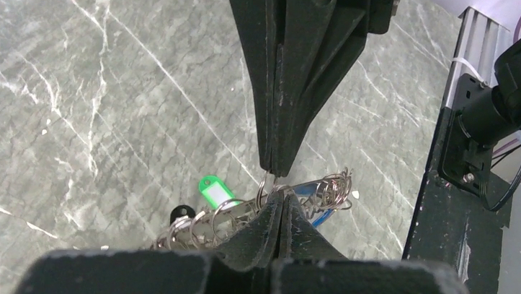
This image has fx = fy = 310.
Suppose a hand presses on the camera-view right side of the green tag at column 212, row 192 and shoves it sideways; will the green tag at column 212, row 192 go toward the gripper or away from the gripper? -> away from the gripper
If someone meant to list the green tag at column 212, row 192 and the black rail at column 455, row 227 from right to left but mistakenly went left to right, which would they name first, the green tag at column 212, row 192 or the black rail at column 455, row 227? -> the green tag
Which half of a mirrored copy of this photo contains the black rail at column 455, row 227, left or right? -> left
